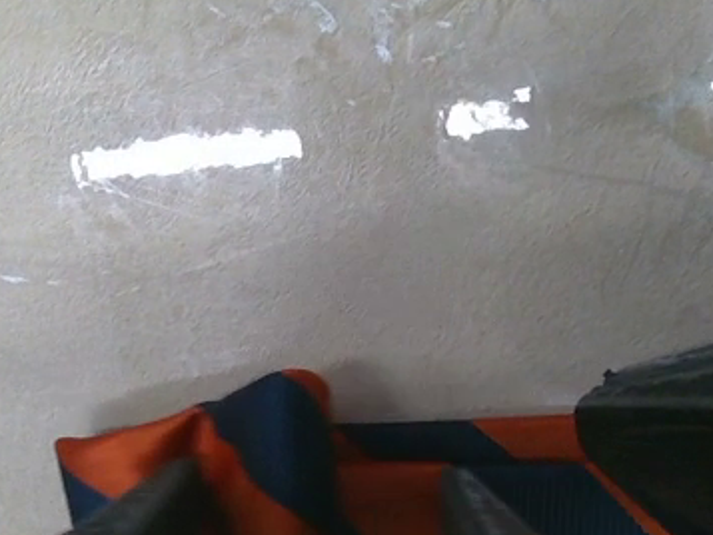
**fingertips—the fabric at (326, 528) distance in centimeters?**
My estimate: 1.6 centimeters.

